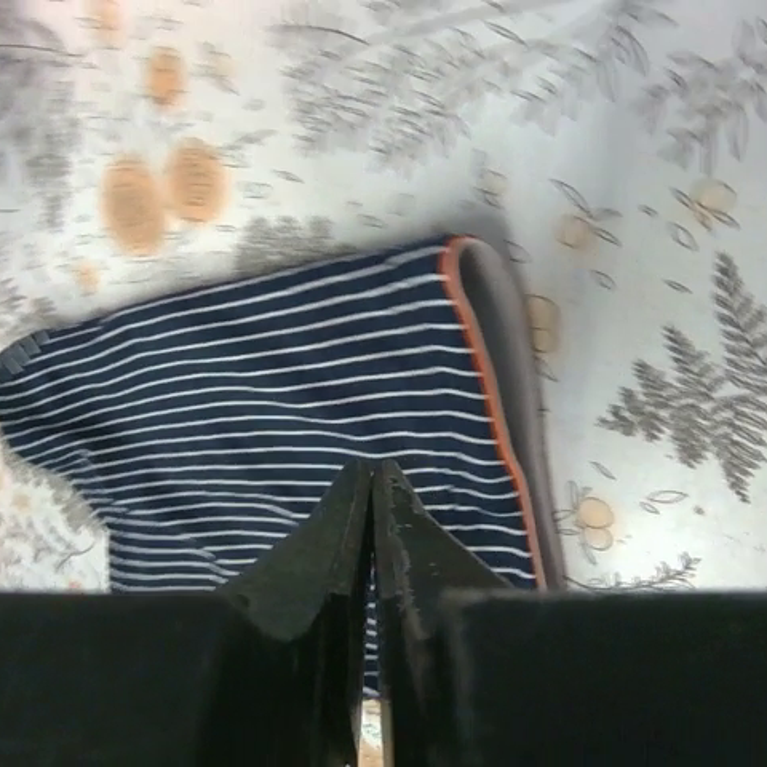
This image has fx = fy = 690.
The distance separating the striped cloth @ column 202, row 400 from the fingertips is 0.15 meters.
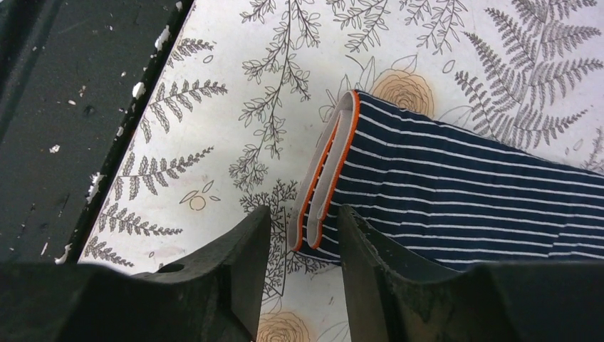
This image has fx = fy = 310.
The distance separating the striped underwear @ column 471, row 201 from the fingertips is 0.10 meters.
